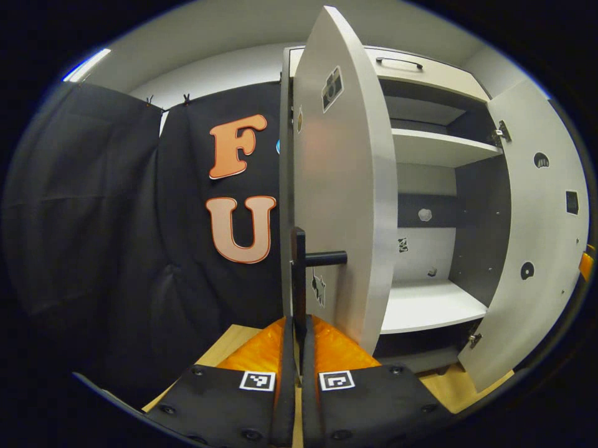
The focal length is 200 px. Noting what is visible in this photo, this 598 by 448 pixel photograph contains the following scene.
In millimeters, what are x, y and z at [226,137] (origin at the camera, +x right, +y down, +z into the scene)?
(-250, -344, 599)

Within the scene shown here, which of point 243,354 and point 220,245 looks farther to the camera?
point 220,245

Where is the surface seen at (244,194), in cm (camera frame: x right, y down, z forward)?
(-17.8, -11.0, 62.6)

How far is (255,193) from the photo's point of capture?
0.62 meters

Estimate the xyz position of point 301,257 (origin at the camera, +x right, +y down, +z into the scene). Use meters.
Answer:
(0.001, 0.019, 0.098)

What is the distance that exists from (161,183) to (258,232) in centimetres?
49.8

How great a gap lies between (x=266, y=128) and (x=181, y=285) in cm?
78.8

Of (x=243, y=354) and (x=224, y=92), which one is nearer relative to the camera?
(x=243, y=354)

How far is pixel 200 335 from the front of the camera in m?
0.74

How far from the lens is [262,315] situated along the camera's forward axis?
676mm

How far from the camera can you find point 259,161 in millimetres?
601

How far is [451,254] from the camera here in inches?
16.50

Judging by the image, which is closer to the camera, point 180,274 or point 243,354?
point 243,354

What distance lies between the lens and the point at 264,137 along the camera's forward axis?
579 millimetres

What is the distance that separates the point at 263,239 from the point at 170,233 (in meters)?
0.42

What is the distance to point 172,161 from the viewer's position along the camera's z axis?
0.66m

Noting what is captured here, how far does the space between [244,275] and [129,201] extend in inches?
23.48

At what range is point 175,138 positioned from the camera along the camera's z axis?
2.117ft

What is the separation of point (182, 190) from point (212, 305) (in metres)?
0.54

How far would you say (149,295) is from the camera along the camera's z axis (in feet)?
2.12

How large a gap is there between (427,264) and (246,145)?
681mm
